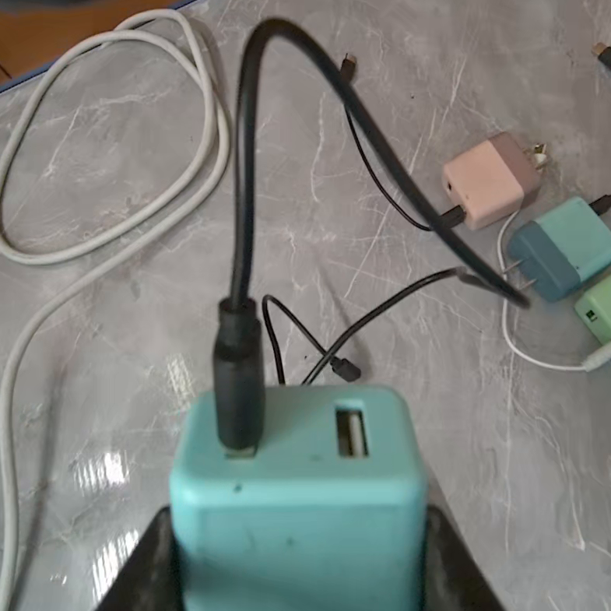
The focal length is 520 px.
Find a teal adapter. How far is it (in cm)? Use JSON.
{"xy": [298, 524], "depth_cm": 8.0}
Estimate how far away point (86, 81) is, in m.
0.426
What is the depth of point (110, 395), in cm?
32.4
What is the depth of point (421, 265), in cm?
32.7
